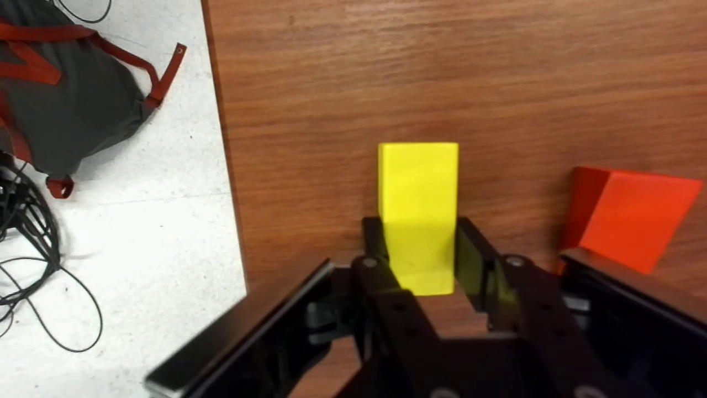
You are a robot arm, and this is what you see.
(1) Range to the floor located at <143, 310>? Use centimetres. Answer in JSON.
Solution: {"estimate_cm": 101.9}
(2) Range to the red wedge located at <634, 216>? Use centimetres. Answer in JSON.
Solution: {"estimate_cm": 14.0}
(3) Range to the grey bag located at <89, 99>? Use centimetres. Answer in JSON.
Solution: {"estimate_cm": 80.0}
(4) Range to the point at <31, 152>? Use centimetres. Answer in JSON.
Solution: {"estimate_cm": 76.8}
(5) Range to the point at <425, 225>? Use centimetres. Answer in JSON.
Solution: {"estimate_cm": 16.0}
(6) Range to the yellow block located at <419, 202>? Use centimetres. Answer in JSON.
Solution: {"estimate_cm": 15.9}
